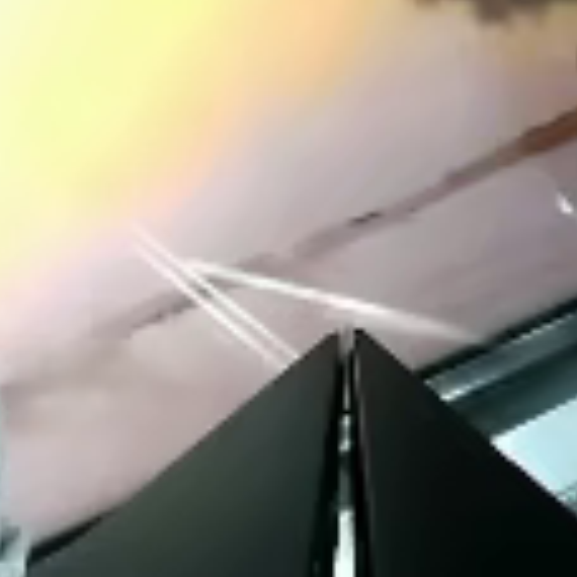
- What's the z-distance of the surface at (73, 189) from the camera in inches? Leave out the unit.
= 13.5
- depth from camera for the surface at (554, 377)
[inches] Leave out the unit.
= 18.3
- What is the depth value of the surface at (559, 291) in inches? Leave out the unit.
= 17.8
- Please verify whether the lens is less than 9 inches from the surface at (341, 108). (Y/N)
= N.
